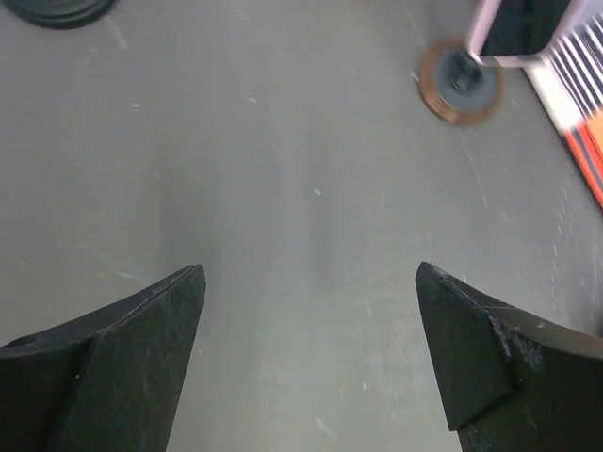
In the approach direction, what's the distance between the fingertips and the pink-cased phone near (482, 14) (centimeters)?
about 22.4 cm
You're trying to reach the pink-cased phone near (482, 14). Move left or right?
right
